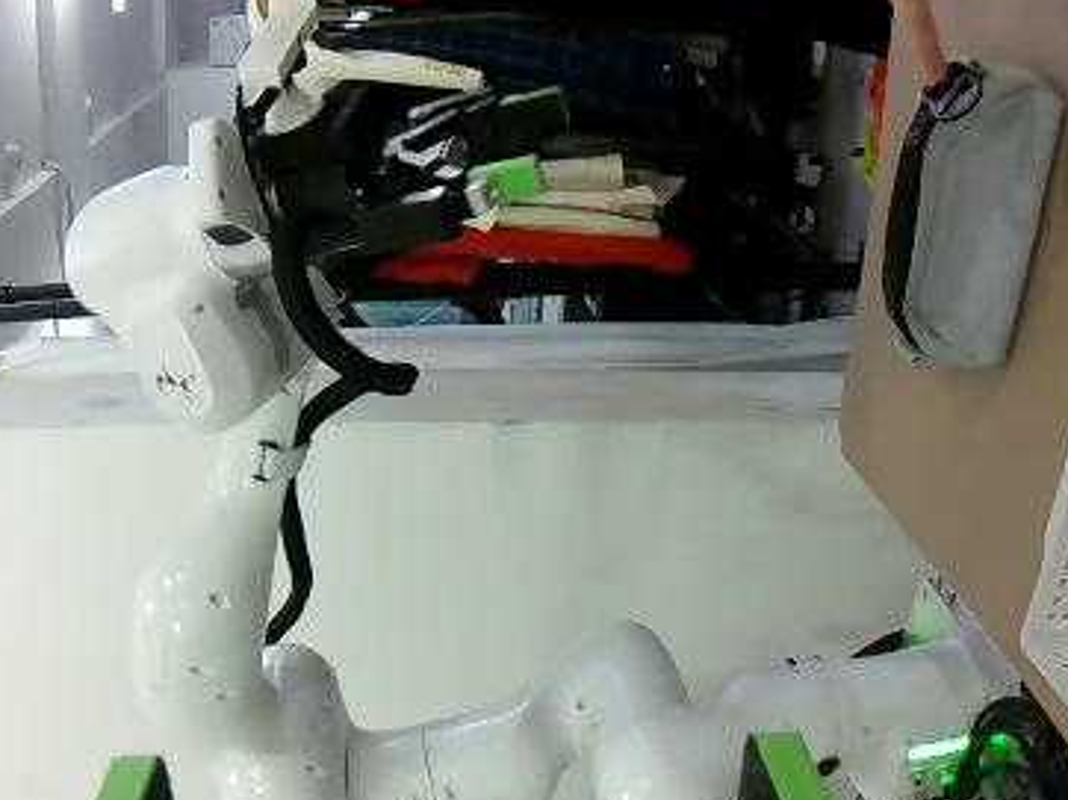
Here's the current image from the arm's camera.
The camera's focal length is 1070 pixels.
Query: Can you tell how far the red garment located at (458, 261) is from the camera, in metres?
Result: 1.979 meters
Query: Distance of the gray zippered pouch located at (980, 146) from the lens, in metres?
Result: 0.627 meters
